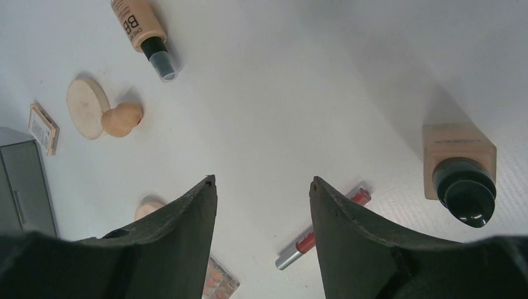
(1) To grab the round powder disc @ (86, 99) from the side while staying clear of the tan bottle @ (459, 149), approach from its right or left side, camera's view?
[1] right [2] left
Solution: 2
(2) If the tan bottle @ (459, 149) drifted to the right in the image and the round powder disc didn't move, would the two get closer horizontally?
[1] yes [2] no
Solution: 2
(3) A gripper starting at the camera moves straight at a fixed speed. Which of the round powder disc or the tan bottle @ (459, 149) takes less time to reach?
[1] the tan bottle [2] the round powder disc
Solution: 1
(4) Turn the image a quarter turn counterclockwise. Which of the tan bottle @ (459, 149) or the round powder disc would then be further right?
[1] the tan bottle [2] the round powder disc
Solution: 1
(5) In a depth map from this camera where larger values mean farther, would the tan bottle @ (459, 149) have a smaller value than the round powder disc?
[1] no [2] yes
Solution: 2
